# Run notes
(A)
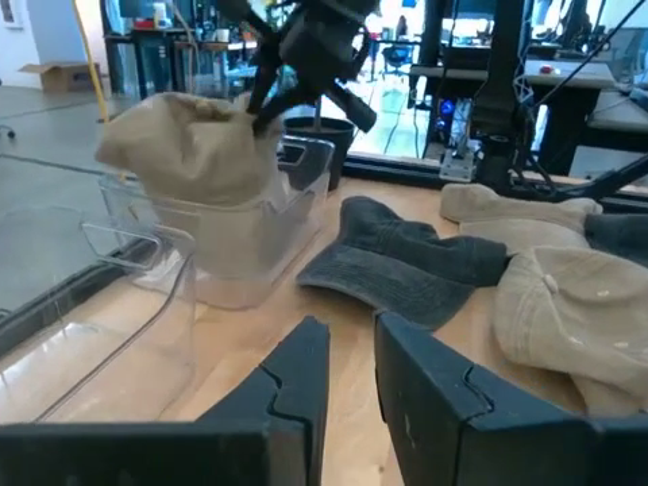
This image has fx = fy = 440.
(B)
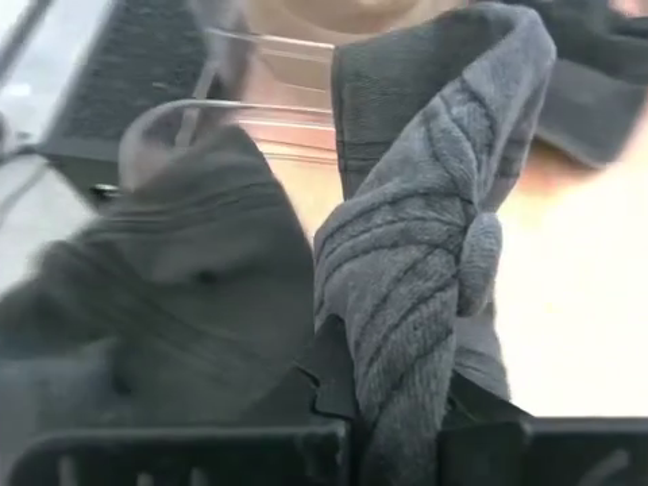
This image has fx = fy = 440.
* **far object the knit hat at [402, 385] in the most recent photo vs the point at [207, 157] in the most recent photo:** the point at [207, 157] in the most recent photo
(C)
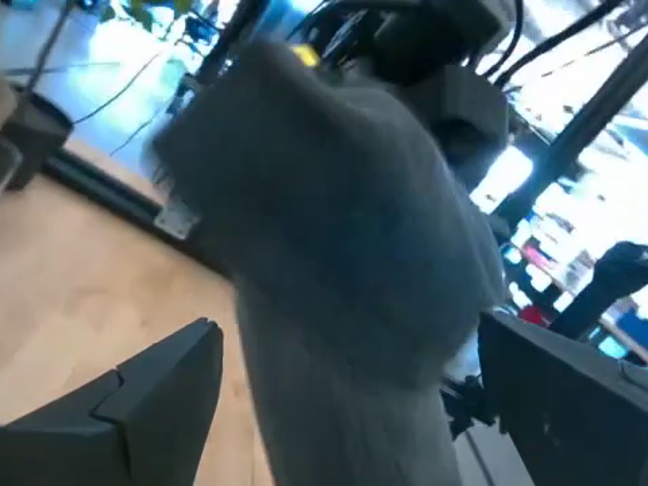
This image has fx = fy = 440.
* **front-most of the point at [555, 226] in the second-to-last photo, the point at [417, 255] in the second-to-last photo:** the point at [417, 255] in the second-to-last photo
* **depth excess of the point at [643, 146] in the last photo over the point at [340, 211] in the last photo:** 4.183 meters
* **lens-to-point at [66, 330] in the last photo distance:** 0.410 meters
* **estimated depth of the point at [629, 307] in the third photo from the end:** 0.369 meters
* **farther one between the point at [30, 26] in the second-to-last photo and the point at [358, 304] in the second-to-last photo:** the point at [30, 26] in the second-to-last photo
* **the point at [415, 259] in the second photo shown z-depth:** 0.086 meters
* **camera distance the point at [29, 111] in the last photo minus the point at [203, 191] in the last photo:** 0.416 meters
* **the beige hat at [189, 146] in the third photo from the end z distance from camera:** 0.376 meters
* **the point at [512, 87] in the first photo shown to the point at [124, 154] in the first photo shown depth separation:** 0.261 meters
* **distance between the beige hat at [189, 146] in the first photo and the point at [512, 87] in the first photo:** 0.483 meters
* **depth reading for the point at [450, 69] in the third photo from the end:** 1.167 meters
